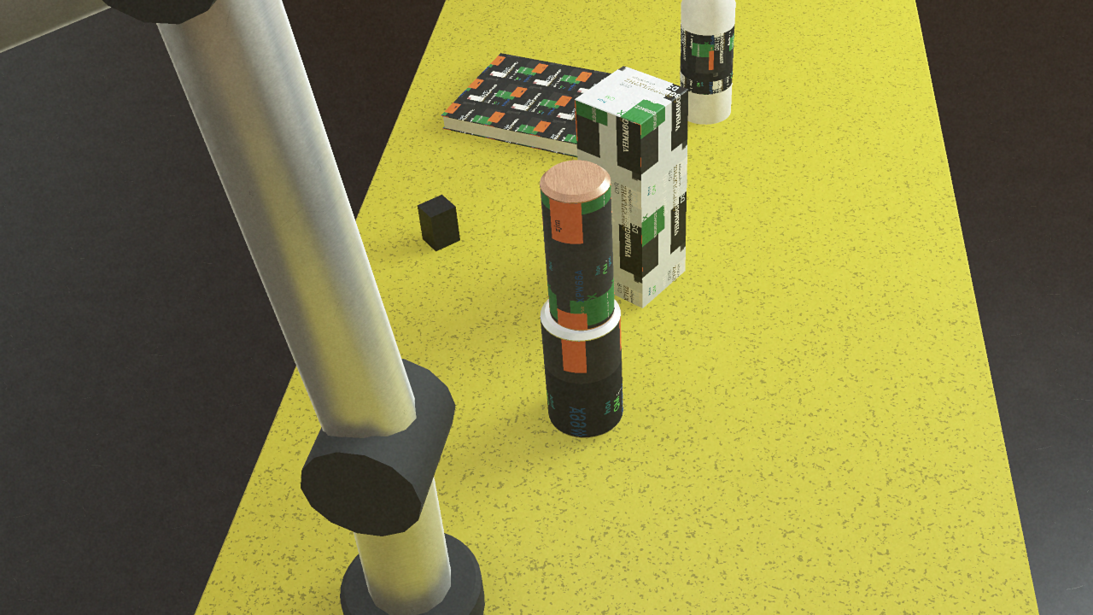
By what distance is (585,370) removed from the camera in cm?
100.3

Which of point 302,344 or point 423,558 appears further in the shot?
point 423,558

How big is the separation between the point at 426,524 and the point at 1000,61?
259.3 centimetres

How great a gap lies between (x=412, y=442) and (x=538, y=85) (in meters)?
0.783

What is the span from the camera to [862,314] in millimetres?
1161

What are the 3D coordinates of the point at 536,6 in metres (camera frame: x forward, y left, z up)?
(1.673, 0.013, 0.411)

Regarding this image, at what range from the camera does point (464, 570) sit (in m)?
0.920

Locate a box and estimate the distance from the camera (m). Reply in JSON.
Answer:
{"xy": [642, 173], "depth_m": 1.085}

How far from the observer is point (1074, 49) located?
3.033 metres

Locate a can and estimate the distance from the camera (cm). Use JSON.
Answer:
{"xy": [578, 243], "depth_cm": 92.2}

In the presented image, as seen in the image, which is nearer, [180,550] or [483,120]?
[483,120]

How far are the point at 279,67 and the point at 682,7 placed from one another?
32.09 inches

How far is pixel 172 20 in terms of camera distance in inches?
22.62

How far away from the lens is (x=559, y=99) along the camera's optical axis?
1451 mm

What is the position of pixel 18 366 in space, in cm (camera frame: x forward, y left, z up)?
(237.7, 102.4, -11.5)

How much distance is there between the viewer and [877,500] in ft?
3.252

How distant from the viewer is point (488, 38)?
5.289ft

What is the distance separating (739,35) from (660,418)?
0.690 m

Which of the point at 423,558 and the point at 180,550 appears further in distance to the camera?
the point at 180,550
